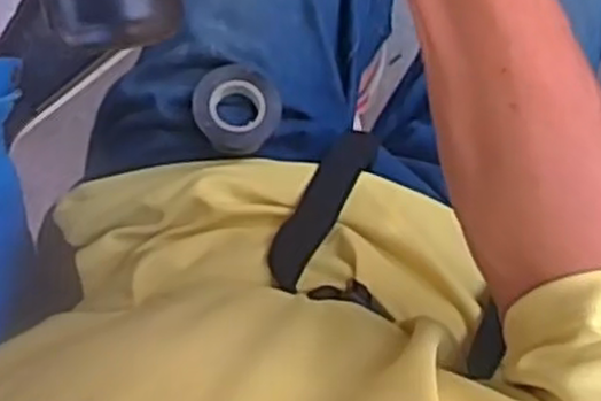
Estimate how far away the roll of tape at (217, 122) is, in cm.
63.6
